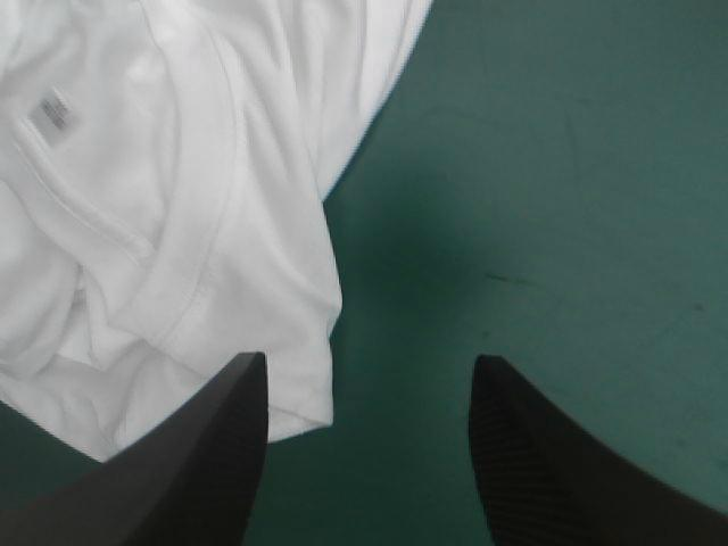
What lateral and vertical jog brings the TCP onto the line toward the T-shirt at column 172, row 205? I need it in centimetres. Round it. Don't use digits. Left: seven centimetres, then up: one centimetre
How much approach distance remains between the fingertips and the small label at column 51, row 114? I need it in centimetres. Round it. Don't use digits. Nine centimetres
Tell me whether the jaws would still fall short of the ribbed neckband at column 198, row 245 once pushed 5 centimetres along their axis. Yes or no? Yes
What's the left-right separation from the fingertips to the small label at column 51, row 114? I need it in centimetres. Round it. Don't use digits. Left: eleven centimetres
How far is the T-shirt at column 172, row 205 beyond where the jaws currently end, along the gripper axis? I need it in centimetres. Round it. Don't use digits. Ten centimetres
